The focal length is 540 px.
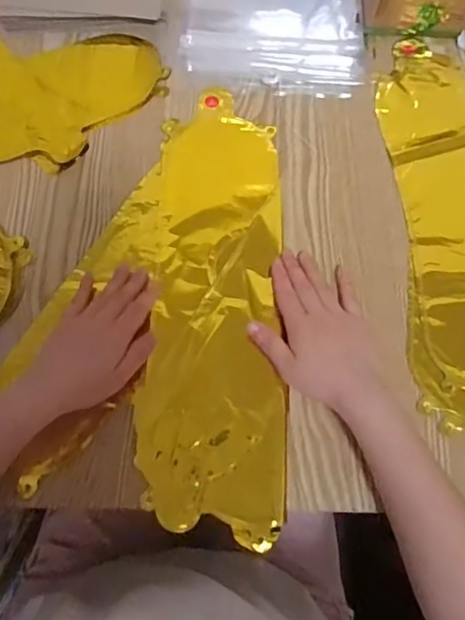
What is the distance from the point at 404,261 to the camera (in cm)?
53.8

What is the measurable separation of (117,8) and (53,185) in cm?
22.2

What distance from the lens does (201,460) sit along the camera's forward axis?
1.542 feet

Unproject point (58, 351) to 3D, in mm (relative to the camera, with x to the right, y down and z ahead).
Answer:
(-151, 36, 469)

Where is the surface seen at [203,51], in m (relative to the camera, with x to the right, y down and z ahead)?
(-0.033, -0.297, 0.602)

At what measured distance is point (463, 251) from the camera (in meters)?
0.538

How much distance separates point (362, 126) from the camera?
580mm

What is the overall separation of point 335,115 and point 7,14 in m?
0.404

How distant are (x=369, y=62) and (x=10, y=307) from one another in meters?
0.470

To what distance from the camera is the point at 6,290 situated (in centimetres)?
50.6

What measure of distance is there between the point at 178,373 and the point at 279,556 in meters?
0.230

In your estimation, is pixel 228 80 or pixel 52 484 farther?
pixel 228 80

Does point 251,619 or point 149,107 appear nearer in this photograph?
point 251,619

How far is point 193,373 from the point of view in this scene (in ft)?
1.620

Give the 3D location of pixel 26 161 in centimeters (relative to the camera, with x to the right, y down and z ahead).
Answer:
(-21.9, -15.7, 55.4)

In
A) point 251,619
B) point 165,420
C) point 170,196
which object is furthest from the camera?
point 170,196

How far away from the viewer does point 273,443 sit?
1.566ft

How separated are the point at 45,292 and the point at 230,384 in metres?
0.197

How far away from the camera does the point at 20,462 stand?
18.23 inches

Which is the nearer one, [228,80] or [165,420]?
[165,420]

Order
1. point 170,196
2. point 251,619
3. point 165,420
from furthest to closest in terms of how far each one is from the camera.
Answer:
point 170,196 → point 165,420 → point 251,619

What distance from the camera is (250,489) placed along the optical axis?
46.7cm

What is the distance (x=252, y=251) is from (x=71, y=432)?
0.769 feet
